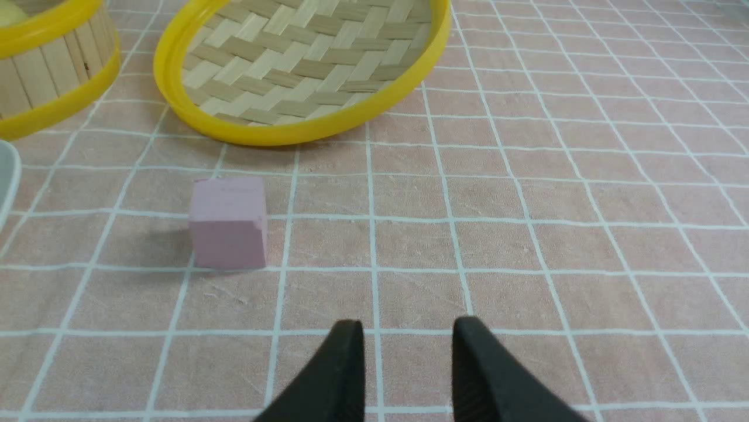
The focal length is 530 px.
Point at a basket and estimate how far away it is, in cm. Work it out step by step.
Pixel: (279, 71)
Edge pixels: (154, 72), (428, 72)
Apparent size = 428 - 154 = 274 px
Actual size ~ 20.3 cm
Depth = focal length * actual size / apparent size = 530 * 20.3 / 274 = 39.3 cm
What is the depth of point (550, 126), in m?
0.406
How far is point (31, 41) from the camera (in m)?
0.330
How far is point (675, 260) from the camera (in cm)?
31.0
